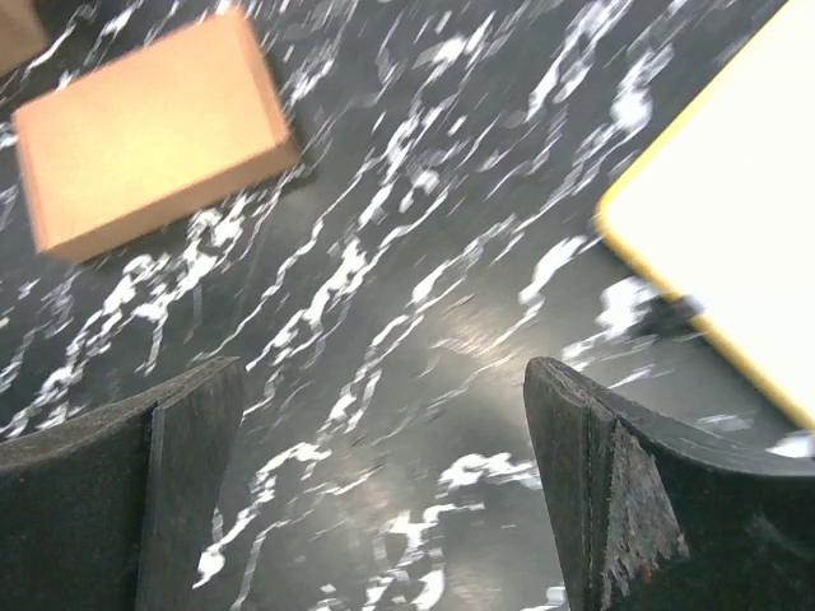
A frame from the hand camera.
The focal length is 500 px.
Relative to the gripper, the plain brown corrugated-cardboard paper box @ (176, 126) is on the left.
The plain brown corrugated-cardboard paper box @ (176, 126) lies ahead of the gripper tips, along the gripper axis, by 25.7 centimetres.
